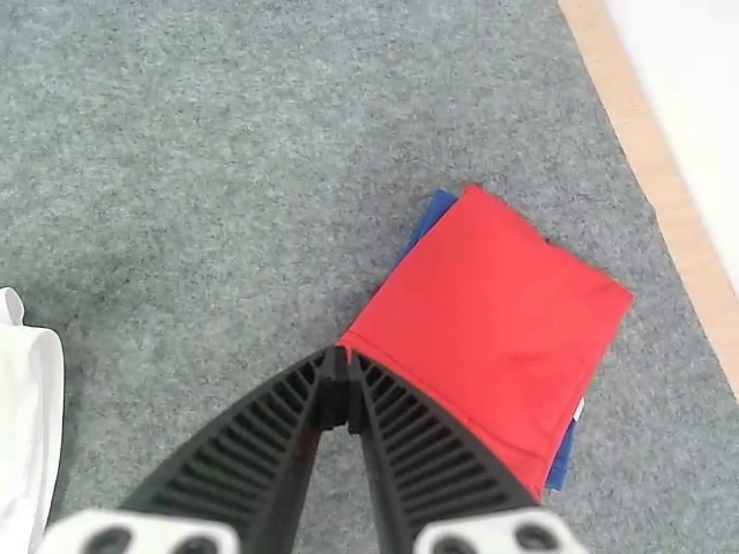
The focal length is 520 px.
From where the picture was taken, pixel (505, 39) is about 45.2 centimeters away.
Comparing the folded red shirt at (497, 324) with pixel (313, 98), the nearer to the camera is the folded red shirt at (497, 324).
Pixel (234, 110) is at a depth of 37.8 centimeters.
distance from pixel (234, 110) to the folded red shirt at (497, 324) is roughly 24.0 centimeters
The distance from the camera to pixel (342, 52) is 41.1 centimeters.
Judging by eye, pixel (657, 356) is 40.0 centimeters from the camera.
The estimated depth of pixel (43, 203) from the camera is 33.3 centimeters.
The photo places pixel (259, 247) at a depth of 35.4 centimeters.
